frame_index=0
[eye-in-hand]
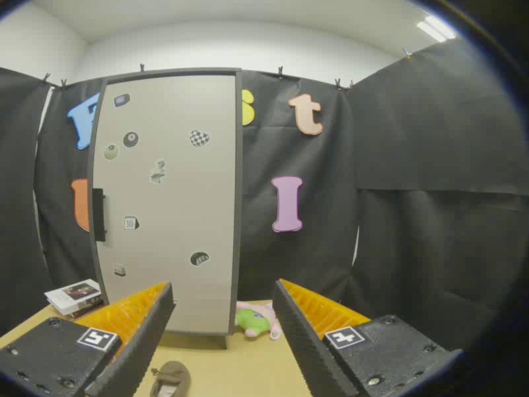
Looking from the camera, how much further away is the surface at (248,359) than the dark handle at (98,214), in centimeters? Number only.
8

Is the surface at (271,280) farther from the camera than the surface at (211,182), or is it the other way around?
surface at (271,280)

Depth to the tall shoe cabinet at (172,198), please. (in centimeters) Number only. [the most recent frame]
46

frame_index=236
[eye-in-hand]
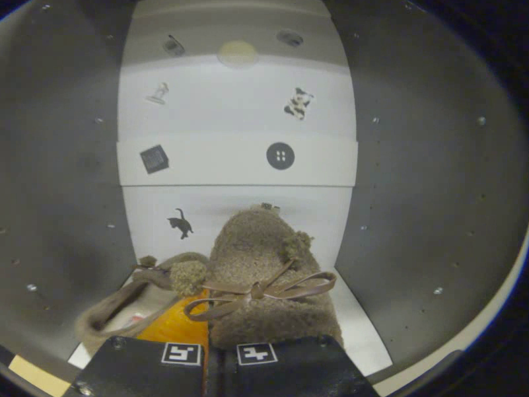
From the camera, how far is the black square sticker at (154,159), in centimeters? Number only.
27

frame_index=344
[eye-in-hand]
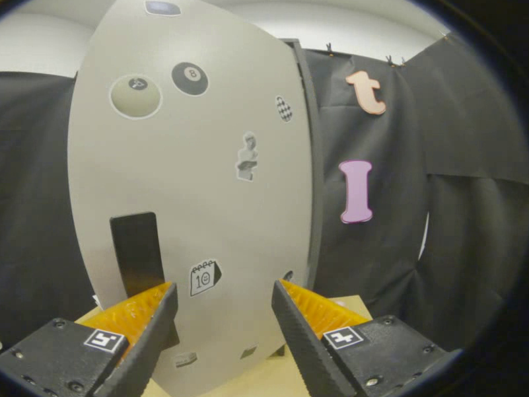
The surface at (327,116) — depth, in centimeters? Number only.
90

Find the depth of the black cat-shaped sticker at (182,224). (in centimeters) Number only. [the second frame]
30

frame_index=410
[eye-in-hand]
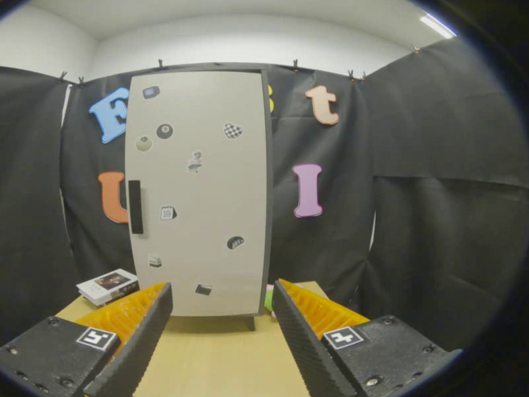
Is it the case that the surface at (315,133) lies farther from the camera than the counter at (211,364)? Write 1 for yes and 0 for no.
1

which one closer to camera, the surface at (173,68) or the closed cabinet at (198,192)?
closed cabinet at (198,192)

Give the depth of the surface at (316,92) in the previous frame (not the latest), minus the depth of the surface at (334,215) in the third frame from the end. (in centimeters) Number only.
56

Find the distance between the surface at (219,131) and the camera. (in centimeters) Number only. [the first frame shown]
48

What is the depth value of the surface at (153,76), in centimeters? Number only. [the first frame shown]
44

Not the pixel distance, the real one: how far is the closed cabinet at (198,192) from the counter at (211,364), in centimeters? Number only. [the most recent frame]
58

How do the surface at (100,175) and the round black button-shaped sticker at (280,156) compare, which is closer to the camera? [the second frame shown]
surface at (100,175)

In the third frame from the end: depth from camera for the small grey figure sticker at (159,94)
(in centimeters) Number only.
24

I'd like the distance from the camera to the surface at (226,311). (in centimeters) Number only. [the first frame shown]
51

